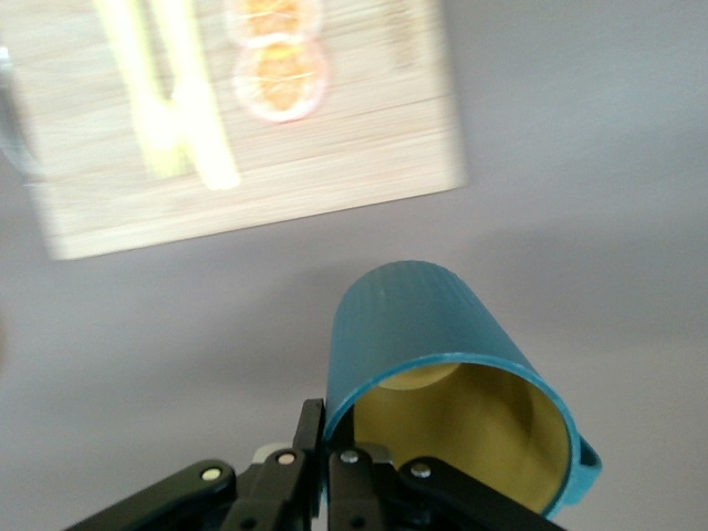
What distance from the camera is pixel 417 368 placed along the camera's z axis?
0.228m

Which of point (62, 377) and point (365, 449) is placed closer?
point (365, 449)

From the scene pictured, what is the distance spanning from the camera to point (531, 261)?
324 millimetres

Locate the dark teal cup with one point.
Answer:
[443,366]

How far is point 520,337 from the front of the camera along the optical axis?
33.6 centimetres

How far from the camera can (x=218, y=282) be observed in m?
0.353

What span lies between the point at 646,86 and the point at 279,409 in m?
0.372

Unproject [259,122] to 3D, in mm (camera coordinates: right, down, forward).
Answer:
(-71, -106, 313)

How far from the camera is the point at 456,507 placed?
0.095 m

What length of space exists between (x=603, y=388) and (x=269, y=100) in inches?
13.29

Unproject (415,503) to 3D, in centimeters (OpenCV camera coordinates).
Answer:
(1.4, 5.8, 10.5)

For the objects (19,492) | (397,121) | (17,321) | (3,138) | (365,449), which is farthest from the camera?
(19,492)

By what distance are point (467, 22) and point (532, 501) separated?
0.298 metres

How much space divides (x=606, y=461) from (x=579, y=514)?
55 mm

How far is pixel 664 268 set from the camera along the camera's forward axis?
31.2 centimetres

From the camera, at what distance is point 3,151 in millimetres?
341

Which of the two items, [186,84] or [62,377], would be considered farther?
[62,377]

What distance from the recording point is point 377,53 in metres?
0.297
